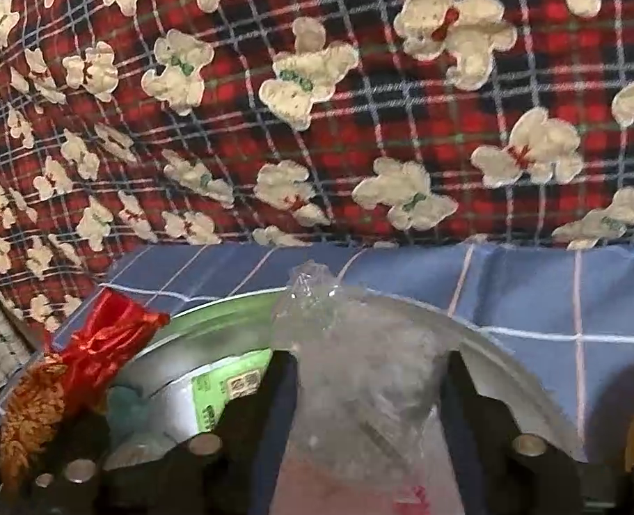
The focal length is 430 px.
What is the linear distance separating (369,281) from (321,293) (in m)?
0.175

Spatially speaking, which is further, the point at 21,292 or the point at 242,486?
the point at 21,292

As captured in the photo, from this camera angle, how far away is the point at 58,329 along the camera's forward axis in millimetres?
388

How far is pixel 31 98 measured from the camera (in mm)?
412

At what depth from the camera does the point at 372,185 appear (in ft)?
1.034

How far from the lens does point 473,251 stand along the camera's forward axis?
321 mm

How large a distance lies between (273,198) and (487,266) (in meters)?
0.186

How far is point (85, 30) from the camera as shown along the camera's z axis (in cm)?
30.4

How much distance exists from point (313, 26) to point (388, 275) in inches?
7.48

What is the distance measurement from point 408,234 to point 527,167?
0.112 meters

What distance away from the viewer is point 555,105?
8.88 inches

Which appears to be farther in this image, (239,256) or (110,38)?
(239,256)

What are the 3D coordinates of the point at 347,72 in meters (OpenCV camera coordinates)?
(0.018, -0.121, 0.261)

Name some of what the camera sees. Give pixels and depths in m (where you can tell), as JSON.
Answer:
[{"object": "basin", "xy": [525, 385], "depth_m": 0.150}, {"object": "pouch", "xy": [81, 365], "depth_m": 0.152}, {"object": "crumpled clear plastic bag", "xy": [359, 351]}]

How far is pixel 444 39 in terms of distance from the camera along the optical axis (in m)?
0.224

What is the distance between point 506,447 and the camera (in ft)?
0.239

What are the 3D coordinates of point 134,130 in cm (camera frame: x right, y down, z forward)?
(-17.1, -11.5, 35.9)

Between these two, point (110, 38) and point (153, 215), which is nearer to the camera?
point (110, 38)
